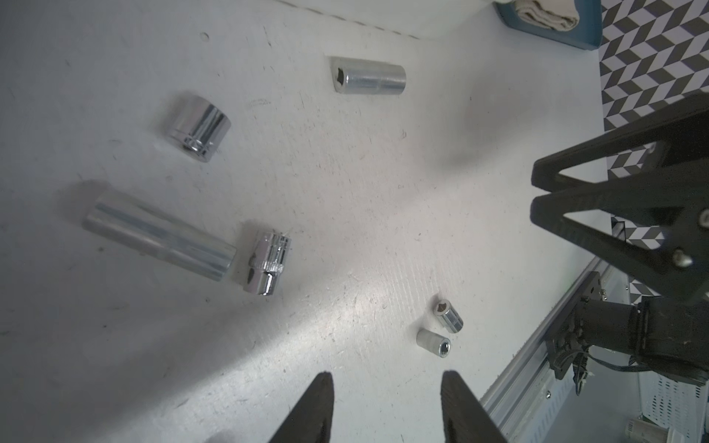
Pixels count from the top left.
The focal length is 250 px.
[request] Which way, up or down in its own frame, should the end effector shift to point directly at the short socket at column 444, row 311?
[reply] down
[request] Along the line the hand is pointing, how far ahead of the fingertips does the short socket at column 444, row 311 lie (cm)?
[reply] 8.7 cm
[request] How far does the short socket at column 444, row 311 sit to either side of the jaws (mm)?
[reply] right: 59 mm
